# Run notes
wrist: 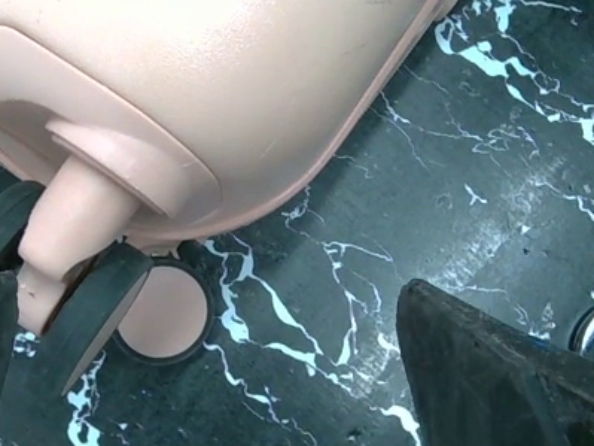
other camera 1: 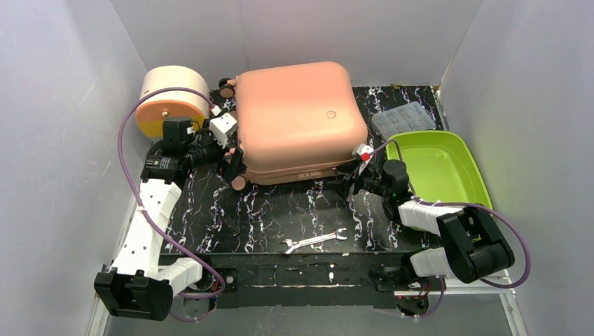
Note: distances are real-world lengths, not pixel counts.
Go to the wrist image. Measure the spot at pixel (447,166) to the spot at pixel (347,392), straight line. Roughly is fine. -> Approximately 0.14 m.
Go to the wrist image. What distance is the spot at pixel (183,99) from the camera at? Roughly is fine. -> Approximately 0.16 m.
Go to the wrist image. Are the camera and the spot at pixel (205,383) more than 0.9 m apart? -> Nope.
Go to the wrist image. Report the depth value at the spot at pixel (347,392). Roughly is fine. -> Approximately 0.37 m.
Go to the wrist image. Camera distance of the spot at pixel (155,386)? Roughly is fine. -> Approximately 0.36 m.
